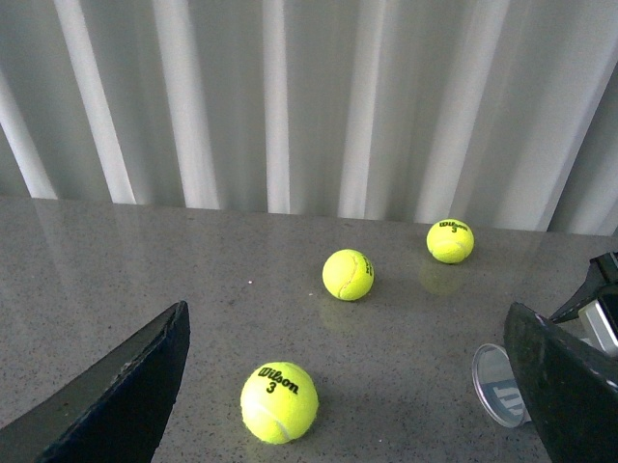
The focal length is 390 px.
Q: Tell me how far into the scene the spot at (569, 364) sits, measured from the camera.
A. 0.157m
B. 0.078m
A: B
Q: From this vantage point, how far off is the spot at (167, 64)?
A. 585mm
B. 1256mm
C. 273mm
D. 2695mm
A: A
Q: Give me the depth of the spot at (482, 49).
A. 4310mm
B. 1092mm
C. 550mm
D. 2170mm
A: C
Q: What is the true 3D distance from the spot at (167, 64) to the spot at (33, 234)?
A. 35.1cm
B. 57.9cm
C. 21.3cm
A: A
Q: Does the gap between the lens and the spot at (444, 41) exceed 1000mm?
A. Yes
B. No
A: B
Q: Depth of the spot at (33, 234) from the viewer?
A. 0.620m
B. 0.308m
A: A
